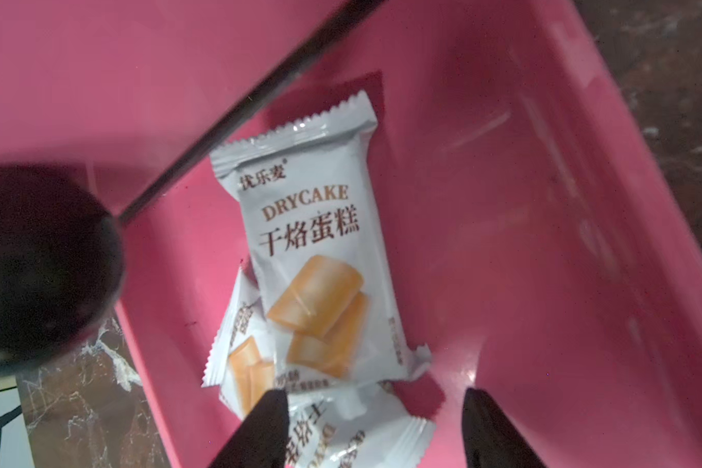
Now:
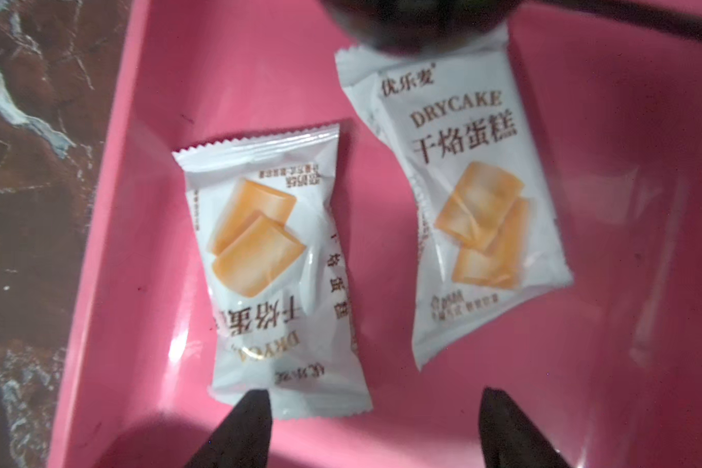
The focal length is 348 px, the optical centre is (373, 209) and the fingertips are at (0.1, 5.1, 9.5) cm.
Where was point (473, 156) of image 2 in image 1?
[315, 250]
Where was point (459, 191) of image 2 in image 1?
[297, 285]
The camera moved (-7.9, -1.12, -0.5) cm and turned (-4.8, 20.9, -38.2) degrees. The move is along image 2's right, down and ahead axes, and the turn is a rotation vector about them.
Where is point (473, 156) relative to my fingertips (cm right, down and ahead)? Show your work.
In image 1: (315, 250)
Lens distortion: small
With the camera's turn undone = (315, 250) rotated by (4.8, -20.9, 38.2) degrees = (174, 130)
Parallax in x = 174 - 473 = -299 px
Pixels from centre = 174 - 373 = -199 px
Depth = (focal length · move right - pixels from centre · move ahead) / parallax = (348 · (-7.9) - (-199) · (-0.5)) / (-299) = (-2749.2 - 99.5) / (-299) = -2848.7 / (-299) = 9.5 cm
Right of the camera = (x - centre x) · depth / focal length = (473 - 373) · 9.5 / 348 = 2.7 cm
Down from the camera = (y - centre y) · depth / focal length = (156 - 209) · 9.5 / 348 = -1.4 cm
Offset = (right, down, depth) - fingertips = (2.7, -1.4, 9.5) - (0.1, 5.1, 9.5) = (2.6, -6.5, 0.0) cm
Between the fingers? no
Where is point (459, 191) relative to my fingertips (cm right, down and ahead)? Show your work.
In image 1: (297, 285)
Lens distortion: small
With the camera's turn undone = (297, 285) rotated by (4.8, -20.9, 38.2) degrees = (128, 148)
Parallax in x = 128 - 459 = -331 px
Pixels from centre = 128 - 373 = -245 px
Depth = (focal length · move right - pixels from centre · move ahead) / parallax = (348 · (-7.9) - (-245) · (-0.5)) / (-331) = (-2749.2 - 122.5) / (-331) = -2871.7 / (-331) = 8.7 cm
Right of the camera = (x - centre x) · depth / focal length = (459 - 373) · 8.7 / 348 = 2.1 cm
Down from the camera = (y - centre y) · depth / focal length = (191 - 209) · 8.7 / 348 = -0.5 cm
Offset = (right, down, depth) - fingertips = (2.1, -0.5, 8.7) - (0.1, 5.1, 9.5) = (2.0, -5.6, -0.8) cm
Between the fingers? no
